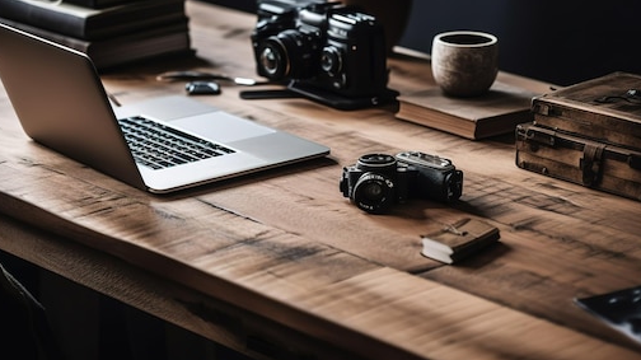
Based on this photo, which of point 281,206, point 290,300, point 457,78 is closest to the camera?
point 290,300

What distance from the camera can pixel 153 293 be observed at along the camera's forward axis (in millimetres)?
1476

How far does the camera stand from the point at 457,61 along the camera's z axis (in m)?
1.92

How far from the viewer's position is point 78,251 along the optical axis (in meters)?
1.56

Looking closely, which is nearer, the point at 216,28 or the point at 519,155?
the point at 519,155

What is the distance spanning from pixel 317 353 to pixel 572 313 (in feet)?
0.92

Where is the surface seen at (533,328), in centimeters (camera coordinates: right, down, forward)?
(22, 16, 125)

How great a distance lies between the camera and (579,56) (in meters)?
2.51

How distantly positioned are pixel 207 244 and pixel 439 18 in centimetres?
143

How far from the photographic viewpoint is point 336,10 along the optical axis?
2.06 metres

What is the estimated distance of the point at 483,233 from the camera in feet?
4.78

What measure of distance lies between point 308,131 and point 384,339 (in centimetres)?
74

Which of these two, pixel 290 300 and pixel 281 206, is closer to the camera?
pixel 290 300

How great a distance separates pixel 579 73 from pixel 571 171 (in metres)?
0.88

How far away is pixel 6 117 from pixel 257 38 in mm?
463

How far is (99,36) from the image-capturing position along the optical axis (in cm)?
224

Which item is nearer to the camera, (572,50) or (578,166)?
(578,166)

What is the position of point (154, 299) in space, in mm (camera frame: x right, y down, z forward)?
(-206, 148, 1477)

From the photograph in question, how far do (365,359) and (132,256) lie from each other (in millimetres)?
357

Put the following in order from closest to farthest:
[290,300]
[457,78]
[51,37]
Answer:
[290,300] < [457,78] < [51,37]

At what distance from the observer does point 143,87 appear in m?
2.16

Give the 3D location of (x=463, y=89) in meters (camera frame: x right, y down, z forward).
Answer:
(0.23, -0.15, 1.95)

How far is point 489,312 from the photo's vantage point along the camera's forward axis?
1.29 metres
